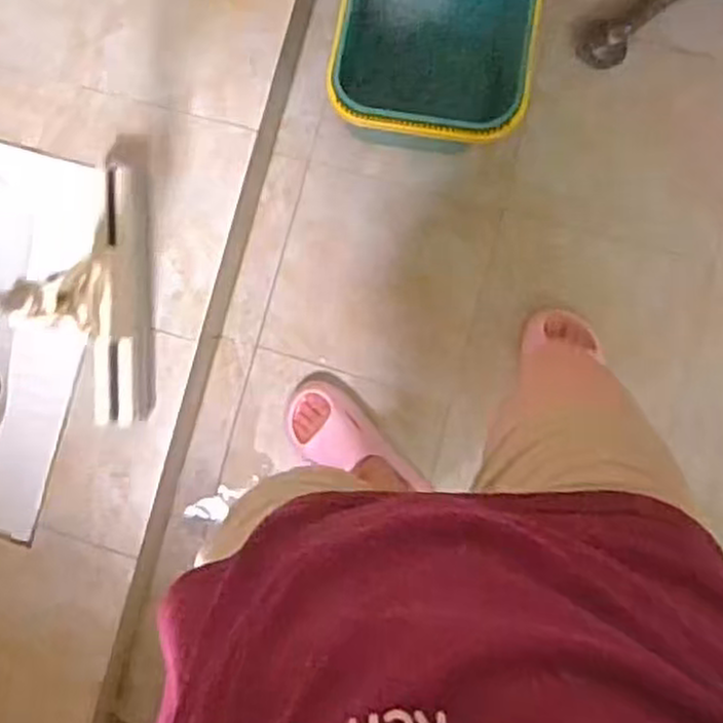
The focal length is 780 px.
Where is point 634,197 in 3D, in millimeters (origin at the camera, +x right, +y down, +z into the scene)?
(398, -251, 1218)

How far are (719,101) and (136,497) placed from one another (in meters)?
1.00

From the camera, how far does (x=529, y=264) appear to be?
1.23 m

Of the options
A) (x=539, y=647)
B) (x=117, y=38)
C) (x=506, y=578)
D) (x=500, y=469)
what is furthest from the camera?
(x=117, y=38)

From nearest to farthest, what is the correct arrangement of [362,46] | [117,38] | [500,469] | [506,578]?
[506,578] → [500,469] → [117,38] → [362,46]

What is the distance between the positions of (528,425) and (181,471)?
0.67 metres

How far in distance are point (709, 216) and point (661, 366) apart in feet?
0.75

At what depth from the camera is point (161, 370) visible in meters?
1.03

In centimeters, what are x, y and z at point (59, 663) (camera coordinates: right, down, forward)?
(-39.5, 38.7, 103.5)

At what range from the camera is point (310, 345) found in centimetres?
119.1

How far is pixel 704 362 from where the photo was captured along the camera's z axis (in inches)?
48.33

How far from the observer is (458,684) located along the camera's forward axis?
311 mm

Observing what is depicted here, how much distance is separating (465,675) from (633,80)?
1.07m

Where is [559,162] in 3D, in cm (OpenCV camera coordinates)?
(29.1, -30.3, 120.0)

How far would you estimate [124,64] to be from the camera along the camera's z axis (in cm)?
101.1

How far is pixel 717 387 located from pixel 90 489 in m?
0.88

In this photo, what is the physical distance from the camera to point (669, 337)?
48.53 inches

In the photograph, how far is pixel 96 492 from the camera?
3.334ft

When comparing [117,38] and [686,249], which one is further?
[686,249]

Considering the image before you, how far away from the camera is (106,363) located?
941 millimetres

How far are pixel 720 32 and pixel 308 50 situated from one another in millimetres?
586

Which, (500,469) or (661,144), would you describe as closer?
(500,469)

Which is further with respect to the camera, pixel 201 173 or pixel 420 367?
pixel 420 367
